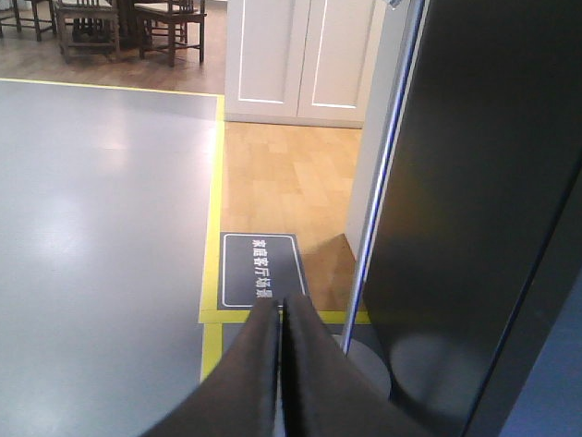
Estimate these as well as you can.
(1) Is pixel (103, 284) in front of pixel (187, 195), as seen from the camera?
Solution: Yep.
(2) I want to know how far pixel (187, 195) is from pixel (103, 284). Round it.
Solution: 0.7 metres.
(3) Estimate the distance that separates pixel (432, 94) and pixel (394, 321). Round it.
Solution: 0.6 metres.
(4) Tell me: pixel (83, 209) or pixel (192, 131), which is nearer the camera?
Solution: Pixel (83, 209).
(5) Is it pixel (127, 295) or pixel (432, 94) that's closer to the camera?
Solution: Pixel (432, 94).
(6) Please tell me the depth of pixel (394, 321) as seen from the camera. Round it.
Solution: 1.3 metres.
